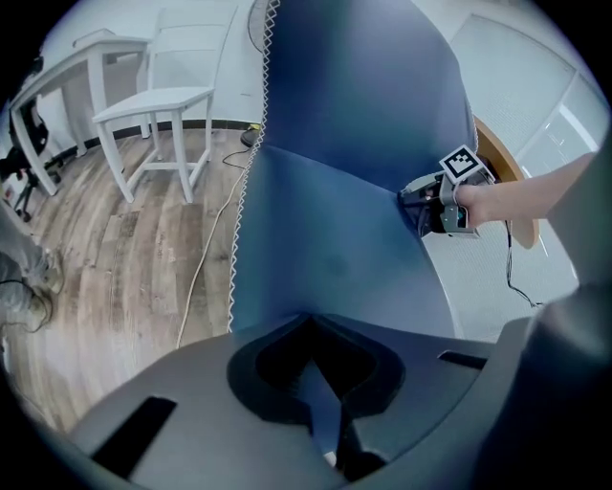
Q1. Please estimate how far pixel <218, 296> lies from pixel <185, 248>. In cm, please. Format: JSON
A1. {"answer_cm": 22.6}

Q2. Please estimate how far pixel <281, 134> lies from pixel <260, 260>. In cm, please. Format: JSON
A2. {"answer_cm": 20.2}

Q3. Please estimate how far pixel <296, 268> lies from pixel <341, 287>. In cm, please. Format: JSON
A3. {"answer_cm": 5.3}

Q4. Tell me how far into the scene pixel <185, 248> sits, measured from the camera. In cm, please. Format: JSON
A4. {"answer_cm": 44.4}

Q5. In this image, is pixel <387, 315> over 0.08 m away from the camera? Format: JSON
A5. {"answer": true}

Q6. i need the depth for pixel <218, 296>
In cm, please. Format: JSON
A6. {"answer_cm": 41.9}

